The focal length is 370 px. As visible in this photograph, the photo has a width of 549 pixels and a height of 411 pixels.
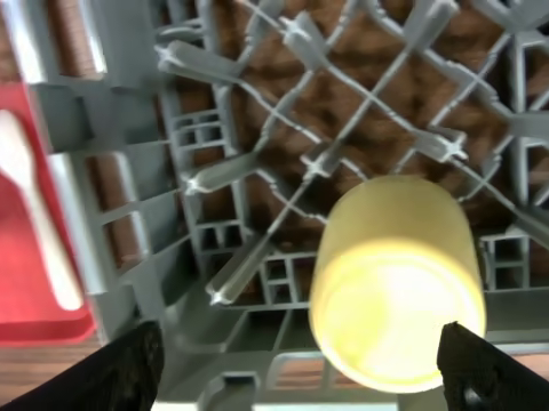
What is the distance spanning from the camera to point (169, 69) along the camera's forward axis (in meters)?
0.155

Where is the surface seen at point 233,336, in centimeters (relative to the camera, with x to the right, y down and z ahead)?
(-2.4, 8.1, 23.1)

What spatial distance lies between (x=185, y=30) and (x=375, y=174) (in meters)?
0.143

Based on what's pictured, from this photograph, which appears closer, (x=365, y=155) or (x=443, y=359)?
(x=443, y=359)

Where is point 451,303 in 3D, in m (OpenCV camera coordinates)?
(0.057, 0.032, 0.115)

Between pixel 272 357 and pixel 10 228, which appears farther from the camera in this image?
pixel 10 228

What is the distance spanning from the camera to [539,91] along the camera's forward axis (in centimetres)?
18.8

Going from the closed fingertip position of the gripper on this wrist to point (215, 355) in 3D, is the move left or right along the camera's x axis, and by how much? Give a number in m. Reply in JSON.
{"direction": "left", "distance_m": 0.040}

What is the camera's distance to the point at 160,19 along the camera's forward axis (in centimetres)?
22.9

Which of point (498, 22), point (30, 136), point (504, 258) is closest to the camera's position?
point (498, 22)

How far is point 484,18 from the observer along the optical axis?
0.188 metres

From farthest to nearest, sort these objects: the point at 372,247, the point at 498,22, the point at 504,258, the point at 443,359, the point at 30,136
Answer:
the point at 30,136
the point at 504,258
the point at 498,22
the point at 372,247
the point at 443,359

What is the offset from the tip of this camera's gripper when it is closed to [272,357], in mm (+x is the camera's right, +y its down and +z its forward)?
(-7, 49, 108)

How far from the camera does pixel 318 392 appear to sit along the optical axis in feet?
0.566

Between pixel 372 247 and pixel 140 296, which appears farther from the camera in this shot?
pixel 140 296

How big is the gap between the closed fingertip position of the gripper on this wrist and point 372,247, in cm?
4.2

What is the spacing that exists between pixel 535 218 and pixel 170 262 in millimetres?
211

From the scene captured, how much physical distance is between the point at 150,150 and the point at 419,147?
0.503 ft

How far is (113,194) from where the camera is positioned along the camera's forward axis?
19.3 cm

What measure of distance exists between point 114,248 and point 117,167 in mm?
42

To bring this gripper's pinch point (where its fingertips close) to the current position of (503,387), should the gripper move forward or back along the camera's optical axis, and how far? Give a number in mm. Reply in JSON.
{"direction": "back", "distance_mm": 31}

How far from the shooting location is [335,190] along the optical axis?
231 mm

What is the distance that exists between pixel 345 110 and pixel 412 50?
48 mm

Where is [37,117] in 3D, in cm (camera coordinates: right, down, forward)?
(-9.8, -3.7, 16.0)

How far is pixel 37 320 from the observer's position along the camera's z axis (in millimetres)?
322

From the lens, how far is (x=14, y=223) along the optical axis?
11.95 inches

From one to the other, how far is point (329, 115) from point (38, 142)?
21.1cm
